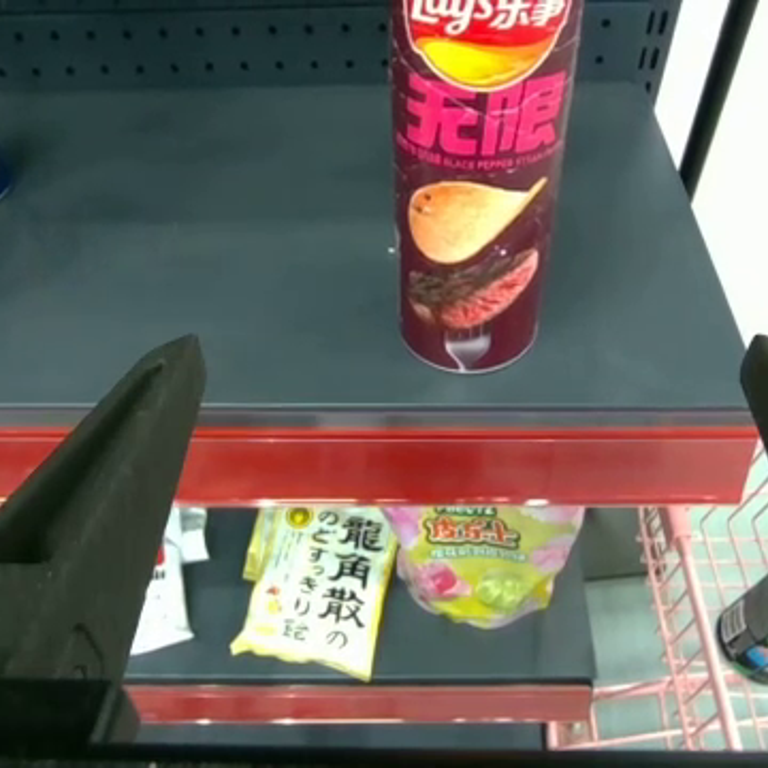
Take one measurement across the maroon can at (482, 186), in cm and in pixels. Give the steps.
Actual span ~ 5.6 cm
Opposite edges: (397, 186), (557, 186)
Apparent span = 557 - 397 = 160 px
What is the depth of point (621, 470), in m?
0.31
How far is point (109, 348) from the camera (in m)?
0.33
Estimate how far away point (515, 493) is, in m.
0.31
